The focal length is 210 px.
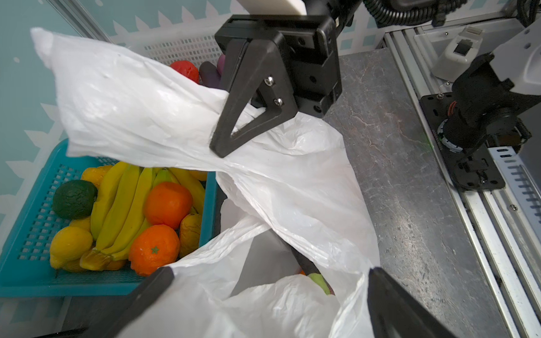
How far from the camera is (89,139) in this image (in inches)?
3.28

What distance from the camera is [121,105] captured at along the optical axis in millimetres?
91

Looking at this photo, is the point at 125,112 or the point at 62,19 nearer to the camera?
the point at 125,112

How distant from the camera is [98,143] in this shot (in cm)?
8.6

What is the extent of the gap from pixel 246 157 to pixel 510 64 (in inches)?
13.92

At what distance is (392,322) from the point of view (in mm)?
76

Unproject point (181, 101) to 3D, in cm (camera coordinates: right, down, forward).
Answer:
(-5.1, -3.6, 11.9)

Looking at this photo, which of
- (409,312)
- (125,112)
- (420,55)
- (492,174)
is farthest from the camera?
(420,55)

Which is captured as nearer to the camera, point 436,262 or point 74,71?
point 74,71

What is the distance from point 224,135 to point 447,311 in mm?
395

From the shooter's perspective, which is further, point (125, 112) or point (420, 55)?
point (420, 55)

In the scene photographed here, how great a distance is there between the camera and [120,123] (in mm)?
90

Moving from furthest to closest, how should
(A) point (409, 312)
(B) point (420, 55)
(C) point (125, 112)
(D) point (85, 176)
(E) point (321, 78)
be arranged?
(B) point (420, 55)
(D) point (85, 176)
(E) point (321, 78)
(C) point (125, 112)
(A) point (409, 312)

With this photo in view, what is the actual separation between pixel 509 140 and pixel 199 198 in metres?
0.59

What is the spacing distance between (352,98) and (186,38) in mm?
437

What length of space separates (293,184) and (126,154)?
138 millimetres

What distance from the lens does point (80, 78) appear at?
0.272 ft

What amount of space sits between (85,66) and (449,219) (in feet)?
1.58

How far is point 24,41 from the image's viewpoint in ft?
1.28

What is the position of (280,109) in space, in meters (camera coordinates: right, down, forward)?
(0.008, -0.047, 0.175)

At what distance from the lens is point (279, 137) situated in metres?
0.20

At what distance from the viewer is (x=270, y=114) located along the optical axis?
0.18 meters

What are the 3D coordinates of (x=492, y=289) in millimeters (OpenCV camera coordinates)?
(323, 163, 318)
